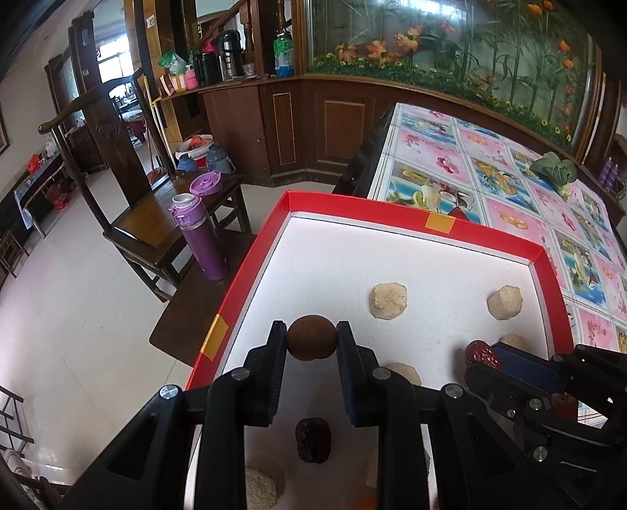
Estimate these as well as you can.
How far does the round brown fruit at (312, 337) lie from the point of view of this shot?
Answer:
10.6 centimetres
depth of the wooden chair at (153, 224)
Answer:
63.8 centimetres
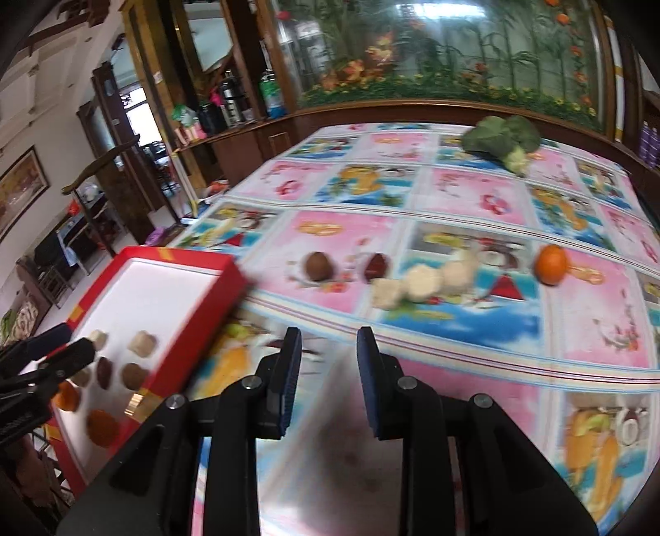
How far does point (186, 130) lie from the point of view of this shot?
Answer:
147.7 centimetres
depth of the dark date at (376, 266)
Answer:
19.5 centimetres
